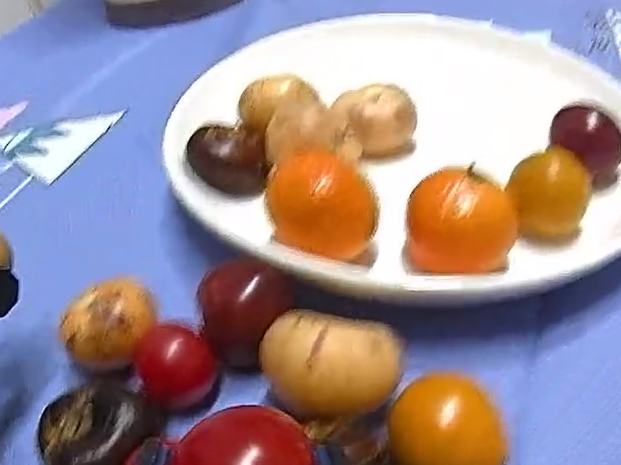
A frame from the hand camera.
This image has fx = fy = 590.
If I'm facing the camera, should I look to my right or left of the dark brown fruit at (225,155) to find the orange at (321,202)?
Answer:
Left
Would the dark brown fruit at (225,155) have to shift right in the image to move horizontally toward the orange at (321,202)?
Answer:
Yes
